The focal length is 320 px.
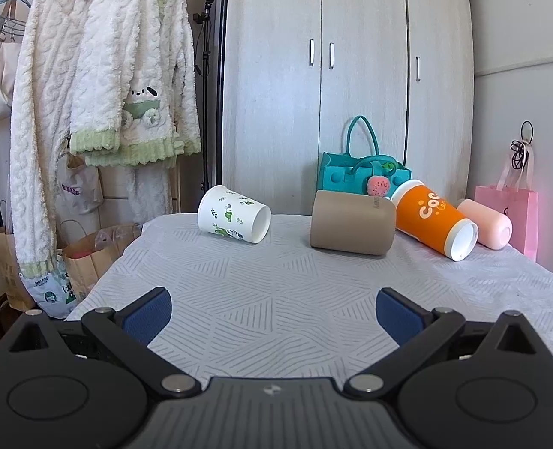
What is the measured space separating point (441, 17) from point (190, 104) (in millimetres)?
1080

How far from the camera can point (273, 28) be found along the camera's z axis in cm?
96.3

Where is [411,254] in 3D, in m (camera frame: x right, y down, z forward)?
(0.184, 0.041, 0.408)

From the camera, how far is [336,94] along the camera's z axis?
3.473 ft

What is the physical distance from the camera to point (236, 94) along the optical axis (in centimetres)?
102.3

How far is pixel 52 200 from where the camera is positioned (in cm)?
76.0

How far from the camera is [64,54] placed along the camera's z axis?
0.66m

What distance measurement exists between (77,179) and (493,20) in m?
1.82

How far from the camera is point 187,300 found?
0.930ft

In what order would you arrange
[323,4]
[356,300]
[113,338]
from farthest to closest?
[323,4] > [356,300] > [113,338]

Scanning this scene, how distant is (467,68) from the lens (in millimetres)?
1072

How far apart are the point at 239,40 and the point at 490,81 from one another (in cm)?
102.9

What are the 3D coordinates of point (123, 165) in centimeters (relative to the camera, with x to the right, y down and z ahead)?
(-37.9, -14.5, 72.2)

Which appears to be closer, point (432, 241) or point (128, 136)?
point (432, 241)

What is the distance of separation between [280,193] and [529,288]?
915 millimetres

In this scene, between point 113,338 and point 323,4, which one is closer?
point 113,338

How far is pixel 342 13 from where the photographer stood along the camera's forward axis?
3.172ft

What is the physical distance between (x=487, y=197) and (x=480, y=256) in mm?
772

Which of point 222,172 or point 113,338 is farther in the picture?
point 222,172

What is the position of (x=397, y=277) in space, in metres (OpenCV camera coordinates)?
(0.138, 0.061, 0.344)

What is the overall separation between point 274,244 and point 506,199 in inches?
36.76

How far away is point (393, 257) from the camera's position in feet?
1.31

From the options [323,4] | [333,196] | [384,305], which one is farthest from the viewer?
[323,4]
